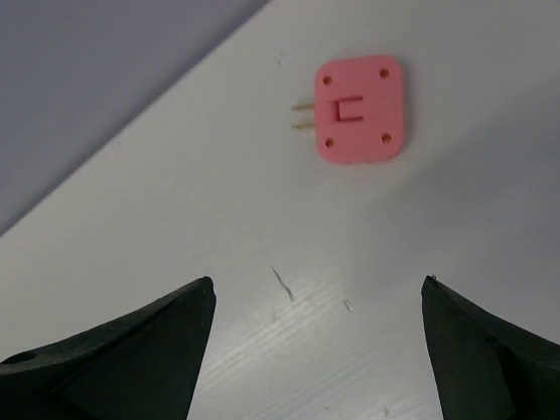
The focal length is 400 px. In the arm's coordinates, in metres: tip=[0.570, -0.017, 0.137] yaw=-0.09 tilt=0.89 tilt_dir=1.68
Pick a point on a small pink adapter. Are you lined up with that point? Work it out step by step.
Small pink adapter: pixel (359, 125)
Where the gripper would land if lowered straight down: (367, 265)
Error right in the picture ≈ -0.002 m
Error up in the picture ≈ 0.090 m
Picture right, in the arm's axes = (cos(yaw), sin(yaw)) = (cos(-0.09), sin(-0.09)) = (0.996, -0.090)
Picture up, in the arm's axes = (-sin(yaw), cos(yaw)) = (0.090, 0.996)
Move = error right × picture right + error up × picture up = -0.002 × (0.996, -0.090) + 0.090 × (0.090, 0.996) = (0.006, 0.090) m
New position = tip + move = (0.570, -0.017) + (0.006, 0.090) = (0.576, 0.073) m
Length of the move = √(0.006² + 0.090²) = 0.090 m
Lined up (within 0.02 m)? 0.090 ≥ 0.02, so no
